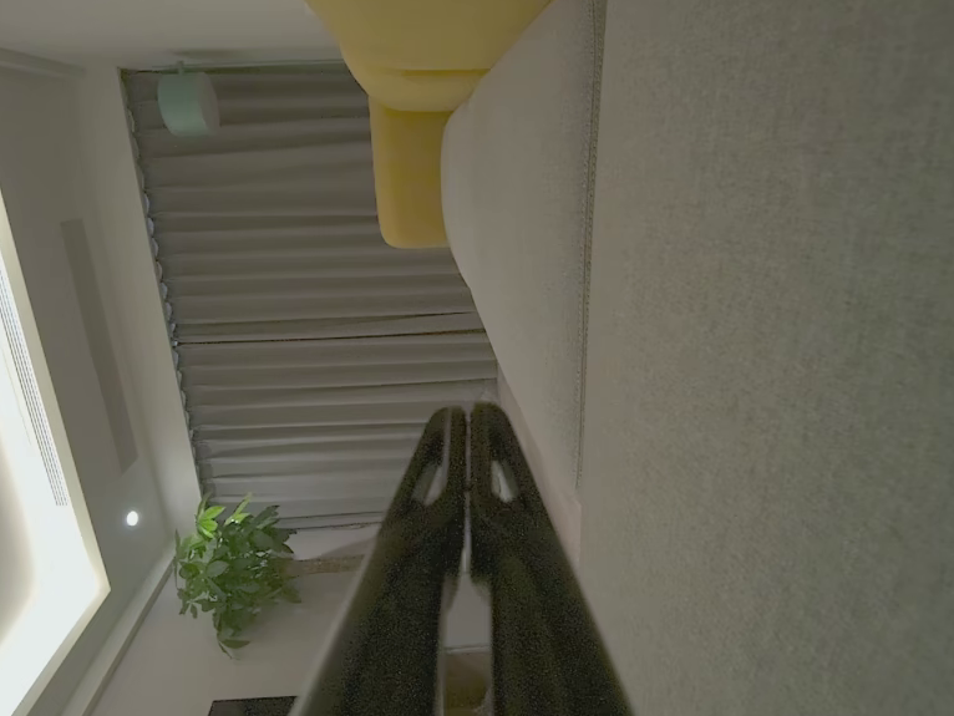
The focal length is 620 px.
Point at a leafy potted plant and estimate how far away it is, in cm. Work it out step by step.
Pixel: (237, 553)
Endpoints: (181, 611), (283, 528)
Size in pixels = sqrt((283 - 181)^2 + (611 - 528)^2) = 132 px
Actual size ≈ 69.6 cm
Depth = focal length * actual size / size in pixels = 620 * 69.6 / 132 = 326.9 cm
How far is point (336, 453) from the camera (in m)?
4.155
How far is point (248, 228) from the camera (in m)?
3.639
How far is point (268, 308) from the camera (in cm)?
379.8
